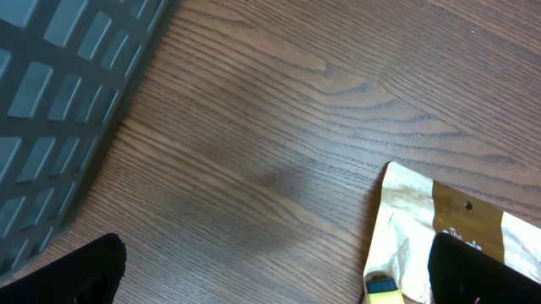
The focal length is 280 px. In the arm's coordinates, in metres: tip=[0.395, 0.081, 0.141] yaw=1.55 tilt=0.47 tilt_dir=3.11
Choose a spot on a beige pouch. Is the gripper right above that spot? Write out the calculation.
Beige pouch: pixel (425, 209)
Going straight down, the gripper lands at: (269, 193)
Gap right in the picture ~ 0.130 m
Gap up in the picture ~ -0.010 m
Picture right, in the arm's axes = (cos(yaw), sin(yaw)) = (cos(1.55), sin(1.55)) = (0.021, 1.000)
Picture up, in the arm's axes = (-sin(yaw), cos(yaw)) = (-1.000, 0.021)
Move = gap right * picture right + gap up * picture up = 0.130 * (0.021, 1.000) + (-0.010) * (-1.000, 0.021) = (0.013, 0.130) m
Goal = tip + move = (0.395, 0.081) + (0.013, 0.130) = (0.408, 0.211) m
Length of the move = sqrt(0.013**2 + 0.130**2) = 0.131 m
Lined up (within 0.02 m)? 0.131 >= 0.02, so no
